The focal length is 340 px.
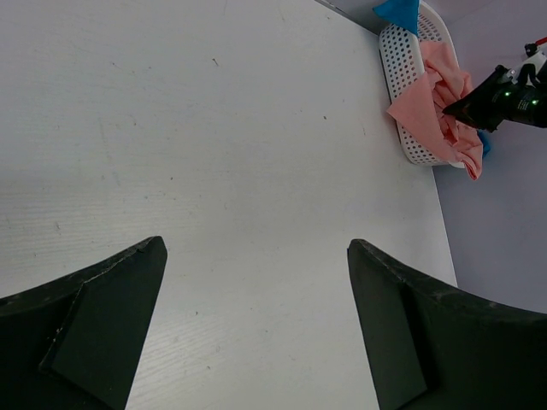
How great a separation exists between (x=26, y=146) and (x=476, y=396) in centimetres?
31.6

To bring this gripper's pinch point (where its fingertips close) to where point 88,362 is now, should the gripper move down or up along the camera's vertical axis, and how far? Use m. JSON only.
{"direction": "down", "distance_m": 0.025}

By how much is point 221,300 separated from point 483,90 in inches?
22.90

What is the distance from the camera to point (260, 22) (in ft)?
1.55

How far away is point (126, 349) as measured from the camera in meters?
0.11

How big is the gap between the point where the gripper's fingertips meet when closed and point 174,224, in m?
0.20

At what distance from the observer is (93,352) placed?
0.301 feet

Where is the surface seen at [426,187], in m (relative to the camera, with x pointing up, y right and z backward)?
(0.047, 0.359, -0.750)

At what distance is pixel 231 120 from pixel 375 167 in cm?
32.0

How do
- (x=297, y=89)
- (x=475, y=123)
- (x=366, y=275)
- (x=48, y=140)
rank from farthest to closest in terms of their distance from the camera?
(x=475, y=123) → (x=297, y=89) → (x=48, y=140) → (x=366, y=275)

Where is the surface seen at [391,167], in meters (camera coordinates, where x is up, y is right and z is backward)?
(0.079, 0.244, -0.654)

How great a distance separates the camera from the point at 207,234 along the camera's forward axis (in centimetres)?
35.7

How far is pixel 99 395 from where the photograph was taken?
95 mm

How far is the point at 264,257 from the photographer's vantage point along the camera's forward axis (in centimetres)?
40.4

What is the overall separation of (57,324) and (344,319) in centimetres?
45.7

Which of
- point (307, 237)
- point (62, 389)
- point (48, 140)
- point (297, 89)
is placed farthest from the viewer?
point (297, 89)

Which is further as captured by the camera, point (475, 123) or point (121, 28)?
point (475, 123)

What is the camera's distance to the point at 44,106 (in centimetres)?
27.6

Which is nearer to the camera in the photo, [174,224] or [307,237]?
[174,224]

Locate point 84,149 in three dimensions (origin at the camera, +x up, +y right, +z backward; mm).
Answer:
(51, -160, -291)

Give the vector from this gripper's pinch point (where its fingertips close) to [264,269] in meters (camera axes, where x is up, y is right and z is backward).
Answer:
(-0.056, 0.002, -0.251)

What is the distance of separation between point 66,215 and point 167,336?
0.458 ft

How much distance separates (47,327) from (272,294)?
1.123ft

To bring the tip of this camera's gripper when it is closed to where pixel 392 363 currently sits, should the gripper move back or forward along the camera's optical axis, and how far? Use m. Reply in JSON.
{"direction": "back", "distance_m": 0.053}

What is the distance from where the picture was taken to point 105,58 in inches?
12.46

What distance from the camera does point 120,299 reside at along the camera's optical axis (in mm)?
107

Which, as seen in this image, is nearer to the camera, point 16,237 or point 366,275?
point 366,275
